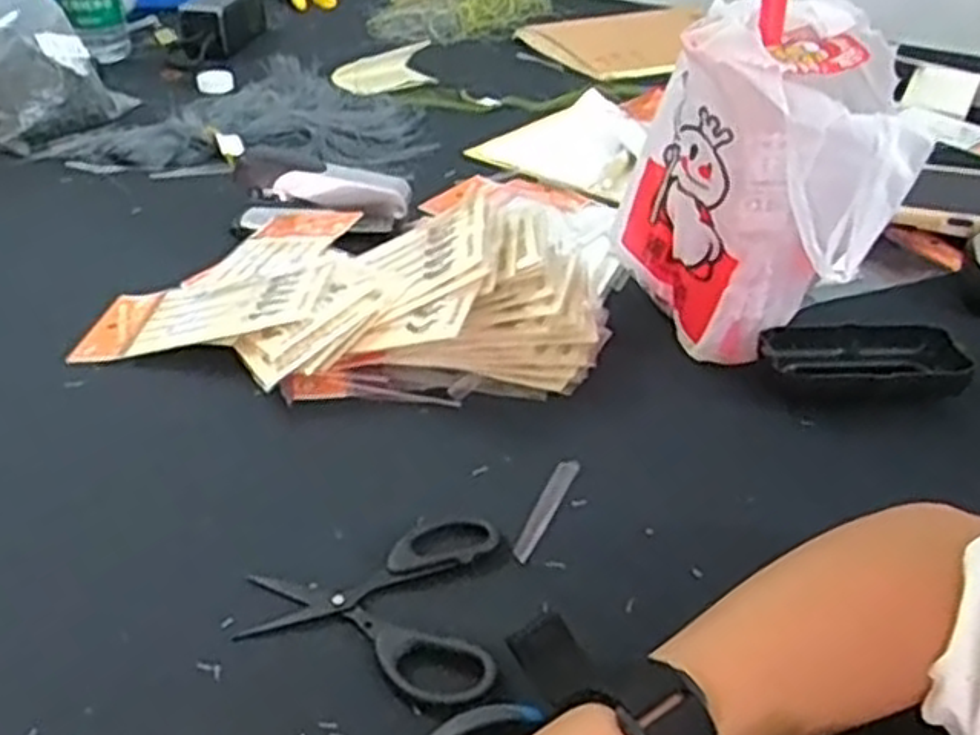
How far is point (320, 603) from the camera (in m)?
0.388
